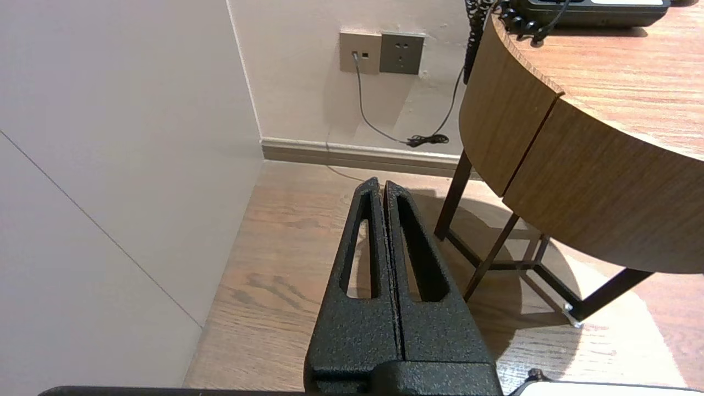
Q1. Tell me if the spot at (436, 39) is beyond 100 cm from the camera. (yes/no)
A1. no

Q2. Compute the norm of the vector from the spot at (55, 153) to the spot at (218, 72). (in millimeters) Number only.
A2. 420

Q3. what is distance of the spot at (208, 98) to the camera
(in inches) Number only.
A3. 28.7

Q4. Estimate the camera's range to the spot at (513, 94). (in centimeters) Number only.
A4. 38.2

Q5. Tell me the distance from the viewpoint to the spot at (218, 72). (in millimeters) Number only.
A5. 754

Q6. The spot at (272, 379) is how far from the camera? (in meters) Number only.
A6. 0.740

